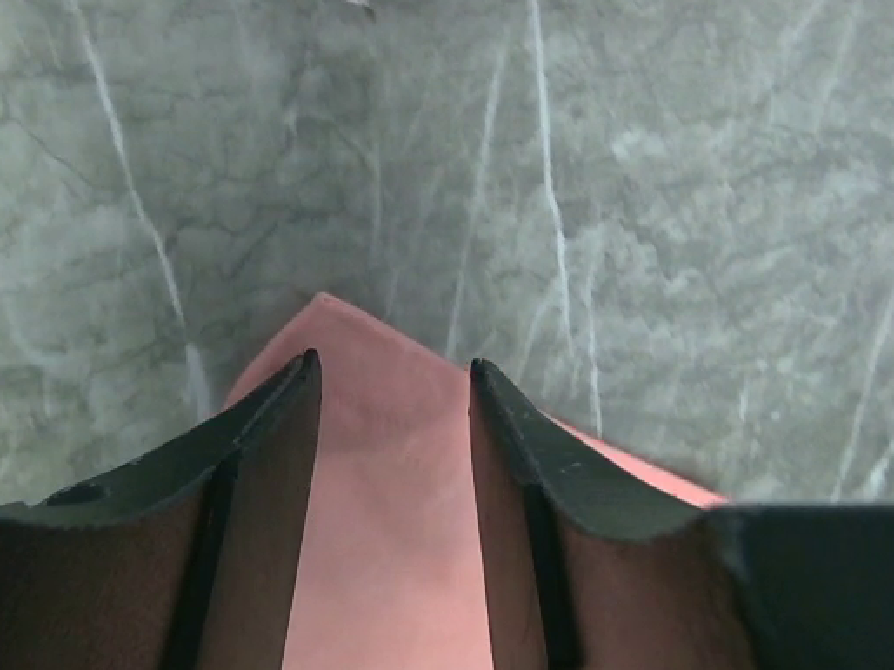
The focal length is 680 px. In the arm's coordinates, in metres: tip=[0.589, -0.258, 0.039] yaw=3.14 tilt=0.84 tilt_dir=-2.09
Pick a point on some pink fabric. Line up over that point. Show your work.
Pink fabric: pixel (390, 625)
Spot straight below the gripper: (365, 356)
Gap right in the picture ≈ 0.009 m
Gap up in the picture ≈ -0.078 m
Picture right, in the arm's axes = (cos(yaw), sin(yaw)) = (cos(3.14), sin(3.14)) = (-1.000, 0.002)
Picture up, in the arm's axes = (-sin(yaw), cos(yaw)) = (-0.002, -1.000)
Move = gap right × picture right + gap up × picture up = 0.009 × (-1.000, 0.002) + (-0.078) × (-0.002, -1.000) = (-0.009, 0.078) m
New position = tip + move = (0.589, -0.258) + (-0.009, 0.078) = (0.580, -0.180) m
Length of the move = √((-0.009)² + 0.078²) = 0.079 m
Lined up before moving (within 0.02 m)? 0.079 ≥ 0.02, so no
